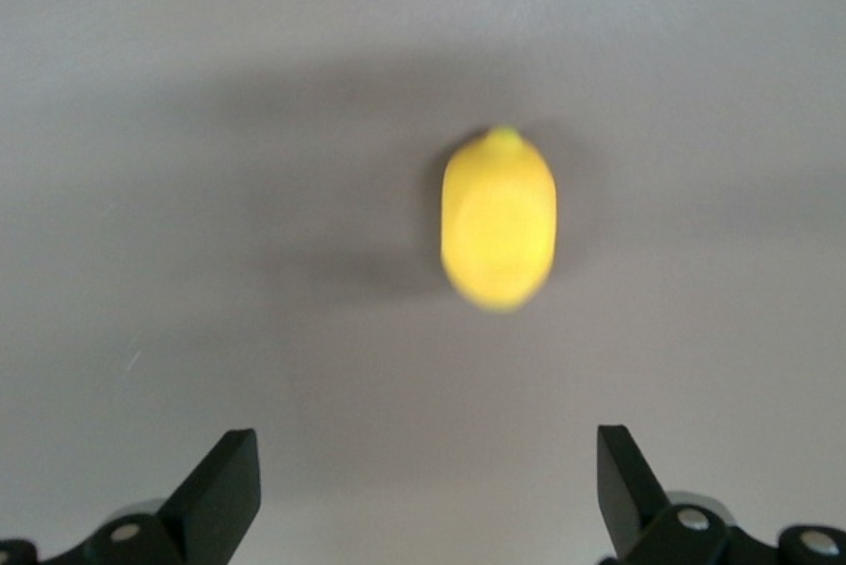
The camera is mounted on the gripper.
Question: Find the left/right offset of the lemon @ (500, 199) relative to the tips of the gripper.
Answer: About 2.7 centimeters to the right, I think.

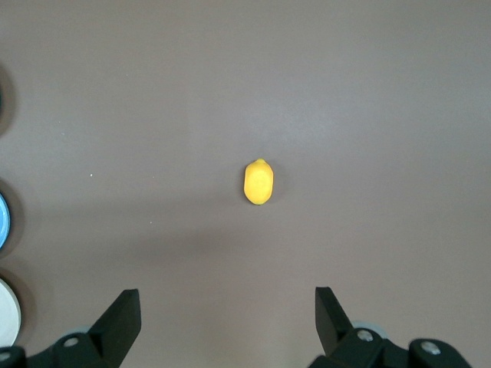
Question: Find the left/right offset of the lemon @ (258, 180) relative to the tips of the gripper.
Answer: About 3.5 centimeters to the right, I think.

